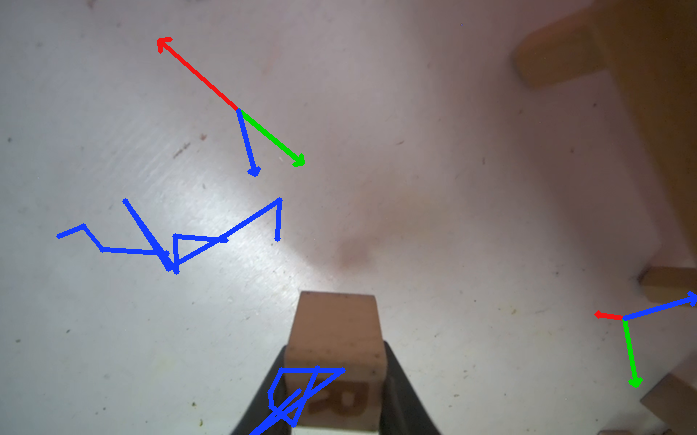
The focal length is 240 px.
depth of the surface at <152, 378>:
0.14 meters
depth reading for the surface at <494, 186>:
0.12 meters
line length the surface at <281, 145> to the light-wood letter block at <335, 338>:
0.08 meters
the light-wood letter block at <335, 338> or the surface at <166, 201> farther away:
the surface at <166, 201>
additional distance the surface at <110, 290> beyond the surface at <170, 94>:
0.02 meters
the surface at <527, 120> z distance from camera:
0.12 meters
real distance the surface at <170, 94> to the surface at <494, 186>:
0.15 meters
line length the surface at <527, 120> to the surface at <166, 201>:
0.17 meters
